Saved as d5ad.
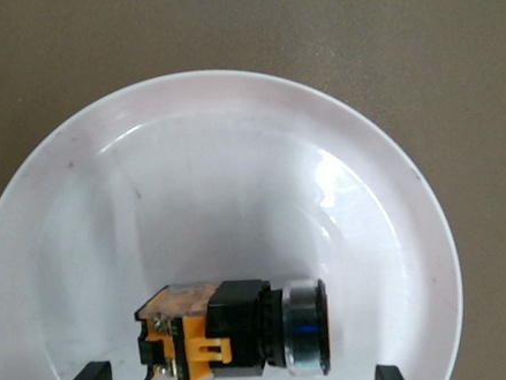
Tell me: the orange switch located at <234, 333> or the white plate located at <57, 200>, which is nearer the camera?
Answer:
the orange switch
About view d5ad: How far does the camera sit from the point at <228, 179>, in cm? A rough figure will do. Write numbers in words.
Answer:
eighteen centimetres
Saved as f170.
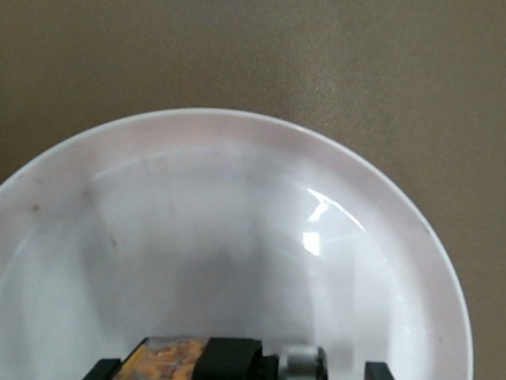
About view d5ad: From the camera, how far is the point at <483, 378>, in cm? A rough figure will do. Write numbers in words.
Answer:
nineteen centimetres
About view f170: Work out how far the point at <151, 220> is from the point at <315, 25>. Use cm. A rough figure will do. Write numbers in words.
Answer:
nine centimetres
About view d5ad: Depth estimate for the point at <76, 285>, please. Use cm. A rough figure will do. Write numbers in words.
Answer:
nineteen centimetres
